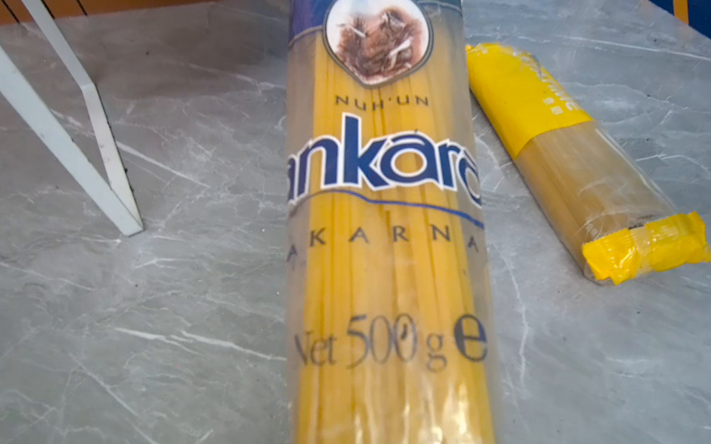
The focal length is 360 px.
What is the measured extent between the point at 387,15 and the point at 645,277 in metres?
0.242

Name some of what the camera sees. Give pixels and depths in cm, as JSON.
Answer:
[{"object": "blue-yellow Ankara pack", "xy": [384, 237], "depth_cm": 8.9}]

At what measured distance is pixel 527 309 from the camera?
8.73 inches

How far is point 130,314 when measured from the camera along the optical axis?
241 millimetres

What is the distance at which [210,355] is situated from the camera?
22.0 cm

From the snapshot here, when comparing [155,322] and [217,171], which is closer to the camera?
[155,322]

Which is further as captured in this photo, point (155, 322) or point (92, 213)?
point (92, 213)

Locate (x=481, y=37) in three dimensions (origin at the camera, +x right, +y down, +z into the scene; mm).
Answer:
(157, -211, 434)

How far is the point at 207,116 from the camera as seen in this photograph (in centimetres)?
35.9

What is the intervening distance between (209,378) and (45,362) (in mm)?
96

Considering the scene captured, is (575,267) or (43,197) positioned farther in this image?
(43,197)

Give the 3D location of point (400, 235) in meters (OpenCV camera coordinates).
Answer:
(0.012, 0.003, 0.089)

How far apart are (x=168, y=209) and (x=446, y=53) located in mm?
244

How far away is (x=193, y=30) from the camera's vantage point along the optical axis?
460 millimetres

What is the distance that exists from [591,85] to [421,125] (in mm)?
369

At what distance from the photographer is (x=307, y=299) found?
8.4cm

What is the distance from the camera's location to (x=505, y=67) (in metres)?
0.339

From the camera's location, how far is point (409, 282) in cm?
8.2
